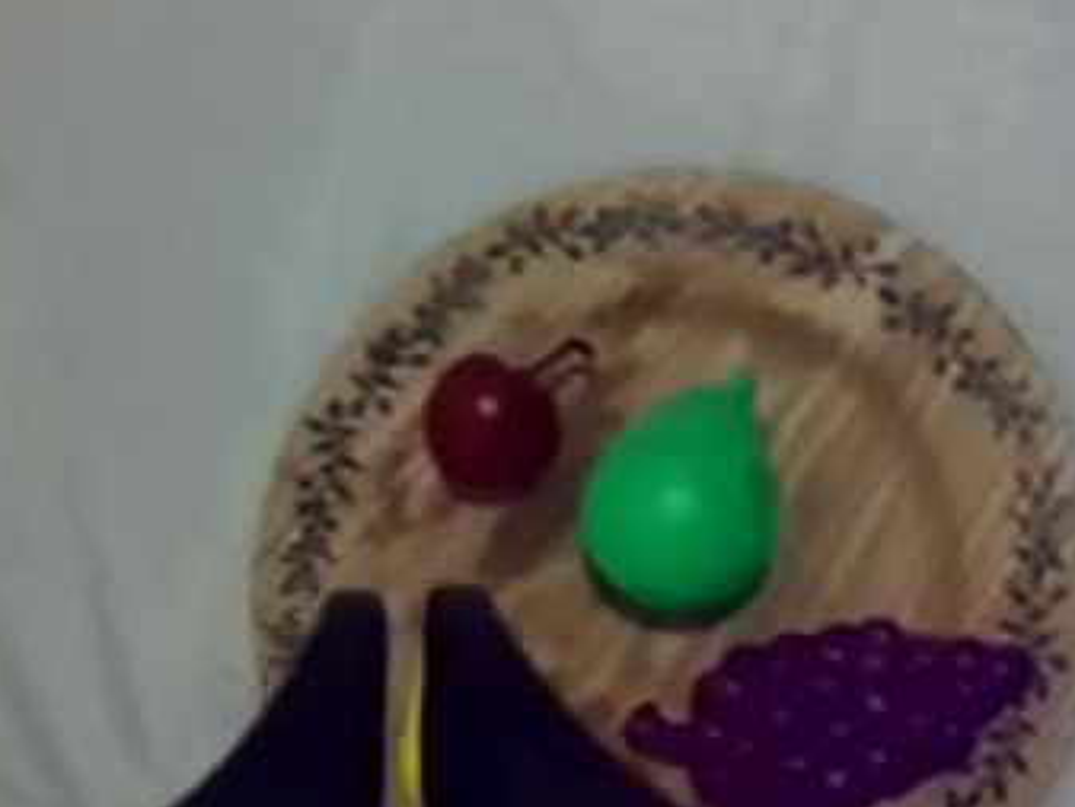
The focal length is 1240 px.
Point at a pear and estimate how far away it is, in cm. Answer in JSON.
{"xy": [677, 502], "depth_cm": 39.6}
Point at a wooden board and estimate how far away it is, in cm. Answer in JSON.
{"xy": [716, 272], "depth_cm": 46.3}
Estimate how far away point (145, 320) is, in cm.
57.9
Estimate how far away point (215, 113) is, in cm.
59.2
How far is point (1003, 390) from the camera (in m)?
0.404
